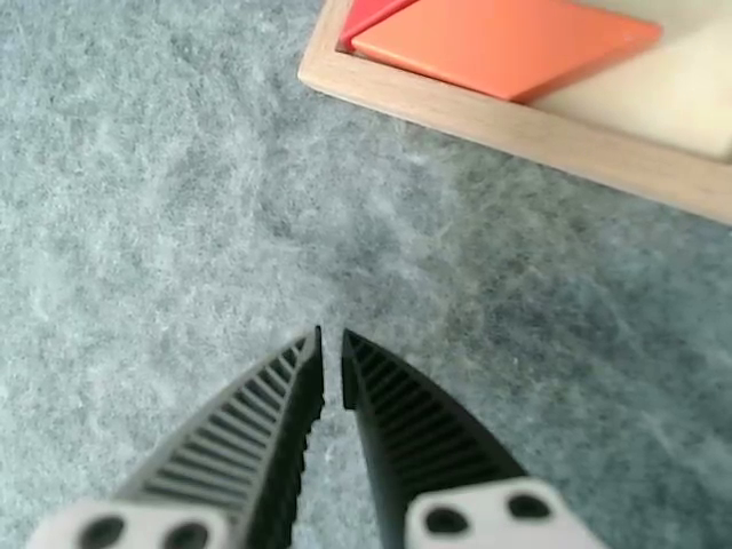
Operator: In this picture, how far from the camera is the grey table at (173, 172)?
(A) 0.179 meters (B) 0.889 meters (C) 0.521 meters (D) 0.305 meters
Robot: A
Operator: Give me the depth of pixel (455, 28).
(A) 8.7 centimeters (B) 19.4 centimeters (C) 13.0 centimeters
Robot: C
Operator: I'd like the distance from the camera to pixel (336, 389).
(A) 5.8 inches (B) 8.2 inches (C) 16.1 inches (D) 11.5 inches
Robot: A
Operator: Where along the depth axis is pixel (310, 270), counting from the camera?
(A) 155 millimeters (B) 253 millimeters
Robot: A
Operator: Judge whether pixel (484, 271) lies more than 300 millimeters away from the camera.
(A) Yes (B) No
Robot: B
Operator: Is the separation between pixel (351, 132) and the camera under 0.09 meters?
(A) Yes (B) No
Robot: B
